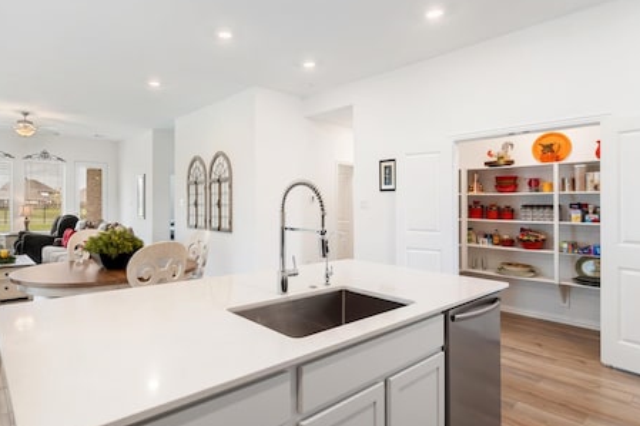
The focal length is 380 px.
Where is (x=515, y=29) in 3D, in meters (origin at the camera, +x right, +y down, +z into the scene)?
(1.77, -1.72, 3.73)

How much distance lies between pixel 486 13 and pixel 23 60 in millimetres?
4680

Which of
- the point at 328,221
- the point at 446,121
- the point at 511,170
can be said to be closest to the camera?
the point at 446,121

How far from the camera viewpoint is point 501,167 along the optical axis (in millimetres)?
4924

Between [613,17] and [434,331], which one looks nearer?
[434,331]

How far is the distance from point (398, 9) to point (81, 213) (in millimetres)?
8836

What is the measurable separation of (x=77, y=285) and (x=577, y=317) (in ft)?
15.9

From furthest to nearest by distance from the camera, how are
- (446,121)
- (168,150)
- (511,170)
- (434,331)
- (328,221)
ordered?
(168,150), (328,221), (511,170), (446,121), (434,331)

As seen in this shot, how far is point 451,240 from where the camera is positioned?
4.19m

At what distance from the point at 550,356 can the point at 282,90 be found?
4.18m

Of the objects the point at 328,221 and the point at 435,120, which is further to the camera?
the point at 328,221

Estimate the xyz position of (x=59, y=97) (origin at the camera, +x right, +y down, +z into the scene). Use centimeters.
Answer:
(-394, -174, 519)

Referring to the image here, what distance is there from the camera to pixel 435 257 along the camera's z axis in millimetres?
4307

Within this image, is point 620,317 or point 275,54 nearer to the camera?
point 620,317

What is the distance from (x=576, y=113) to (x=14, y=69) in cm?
582

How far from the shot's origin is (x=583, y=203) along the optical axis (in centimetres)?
460

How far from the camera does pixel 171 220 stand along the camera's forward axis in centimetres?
819

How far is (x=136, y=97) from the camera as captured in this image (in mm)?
5326

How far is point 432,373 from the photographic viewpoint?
170cm

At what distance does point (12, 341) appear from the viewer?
107 centimetres

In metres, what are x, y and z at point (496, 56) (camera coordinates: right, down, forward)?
(1.68, -1.54, 3.91)

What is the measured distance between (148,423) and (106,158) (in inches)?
394

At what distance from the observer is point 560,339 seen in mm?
4020
